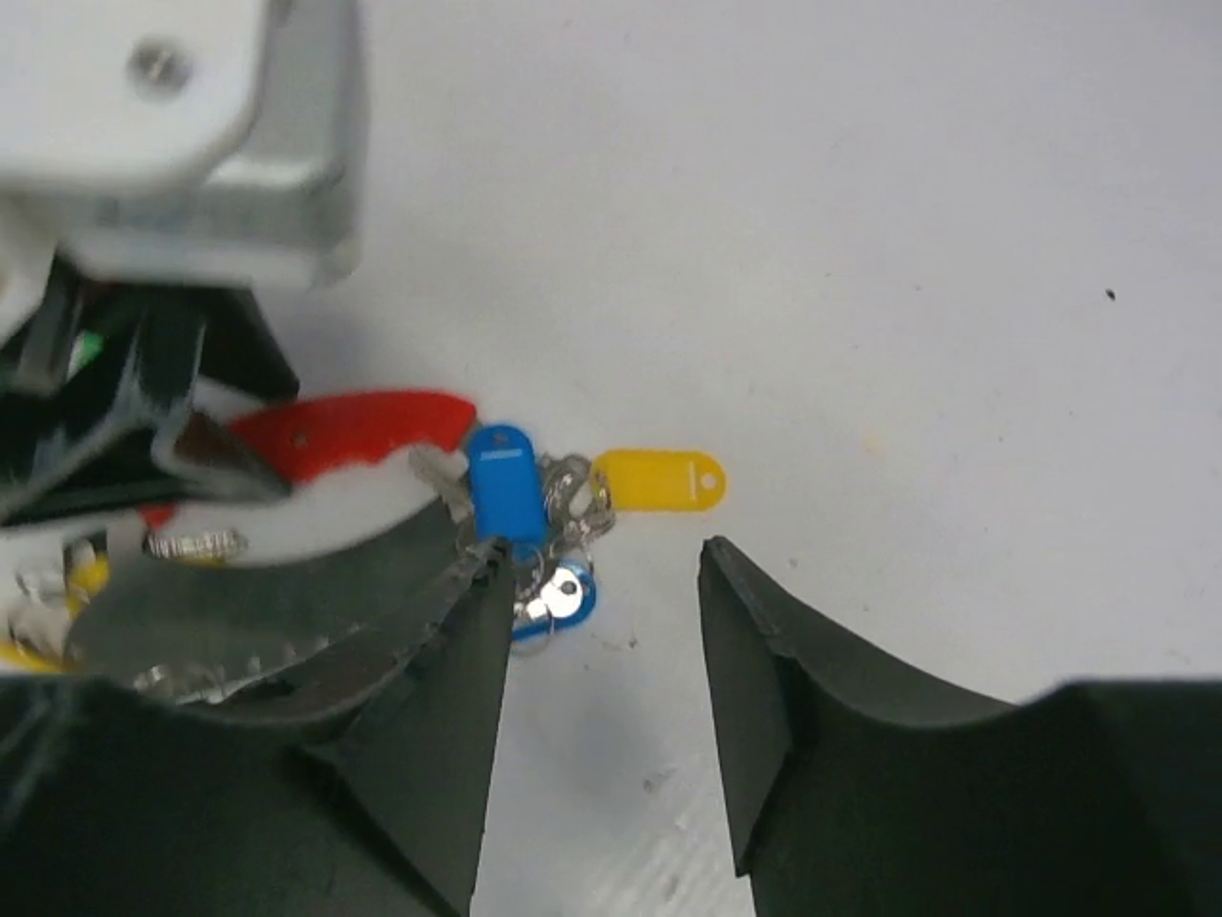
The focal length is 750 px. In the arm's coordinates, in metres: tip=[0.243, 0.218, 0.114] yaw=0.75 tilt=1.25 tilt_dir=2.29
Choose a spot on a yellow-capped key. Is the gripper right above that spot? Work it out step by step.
Yellow-capped key: pixel (646, 478)
Spot straight below the gripper: (579, 627)
Gap right in the picture: about 0.022 m
Gap up in the picture: about 0.052 m
Picture right, in the arm's axes = (cos(yaw), sin(yaw)) = (cos(0.75), sin(0.75)) = (0.732, 0.682)
Picture up, in the arm's axes = (-sin(yaw), cos(yaw)) = (-0.682, 0.732)
Move = gap right * picture right + gap up * picture up = 0.022 * (0.732, 0.682) + 0.052 * (-0.682, 0.732) = (-0.019, 0.053) m
Target = tip + move = (0.243, 0.218) + (-0.019, 0.053) = (0.224, 0.271) m
Distance to move = sqrt((-0.019)^2 + 0.053^2) = 0.056 m
Lined up (within 0.02 m)? 0.056 >= 0.02, so no
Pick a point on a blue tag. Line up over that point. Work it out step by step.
Blue tag: pixel (506, 486)
Spot straight below the gripper: (579, 627)
Gap right in the picture: about -0.026 m
Gap up in the picture: about 0.044 m
Picture right, in the arm's axes = (cos(yaw), sin(yaw)) = (cos(0.75), sin(0.75)) = (0.732, 0.682)
Picture up, in the arm's axes = (-sin(yaw), cos(yaw)) = (-0.682, 0.732)
Move = gap right * picture right + gap up * picture up = -0.026 * (0.732, 0.682) + 0.044 * (-0.682, 0.732) = (-0.049, 0.014) m
Target = tip + move = (0.243, 0.218) + (-0.049, 0.014) = (0.194, 0.232) m
Distance to move = sqrt((-0.049)^2 + 0.014^2) = 0.051 m
Already lined up (within 0.02 m)? 0.051 >= 0.02, so no
